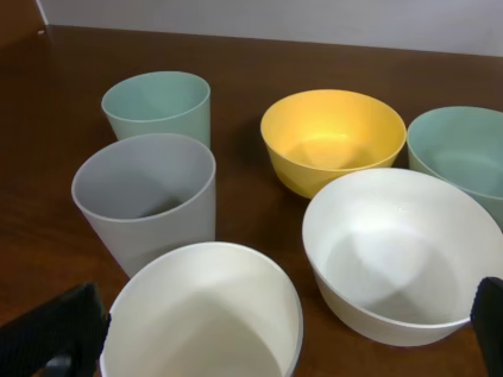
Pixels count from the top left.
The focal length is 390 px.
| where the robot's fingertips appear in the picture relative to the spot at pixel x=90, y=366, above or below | Above |
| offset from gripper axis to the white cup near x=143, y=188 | Left: 10 cm; down: 6 cm |
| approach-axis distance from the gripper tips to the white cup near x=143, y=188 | 15 cm |
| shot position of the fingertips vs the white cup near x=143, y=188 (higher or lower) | Lower |
